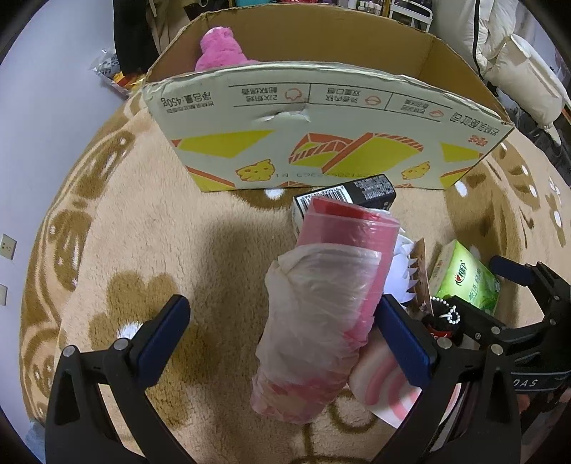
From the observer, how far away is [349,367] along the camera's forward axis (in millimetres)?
91

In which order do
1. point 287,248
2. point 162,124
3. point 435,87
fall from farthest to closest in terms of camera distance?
point 287,248 > point 162,124 > point 435,87

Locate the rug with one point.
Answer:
[143,228]

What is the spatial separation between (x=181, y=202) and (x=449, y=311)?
218 millimetres

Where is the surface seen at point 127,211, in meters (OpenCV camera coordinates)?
(-0.145, -0.020, 0.169)

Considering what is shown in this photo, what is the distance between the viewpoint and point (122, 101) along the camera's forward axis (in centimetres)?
79.3

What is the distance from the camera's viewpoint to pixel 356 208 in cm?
8.9

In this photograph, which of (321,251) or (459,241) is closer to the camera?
(321,251)

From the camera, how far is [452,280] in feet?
0.404

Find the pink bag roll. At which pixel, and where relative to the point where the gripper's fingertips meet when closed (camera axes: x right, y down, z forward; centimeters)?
[321,310], offset (1.7, -0.2, -4.2)

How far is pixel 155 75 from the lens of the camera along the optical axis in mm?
79

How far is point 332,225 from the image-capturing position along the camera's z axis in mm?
90

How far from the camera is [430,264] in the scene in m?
0.154

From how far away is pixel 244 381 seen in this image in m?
0.123

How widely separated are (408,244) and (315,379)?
97 mm

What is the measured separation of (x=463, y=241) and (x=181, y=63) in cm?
27.9

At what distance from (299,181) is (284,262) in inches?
3.42

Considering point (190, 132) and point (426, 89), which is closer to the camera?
point (426, 89)

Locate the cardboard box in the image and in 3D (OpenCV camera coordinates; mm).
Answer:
(321, 135), at (22, -56, 116)

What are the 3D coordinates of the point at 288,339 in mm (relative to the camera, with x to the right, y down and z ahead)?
(3, 49, 93)
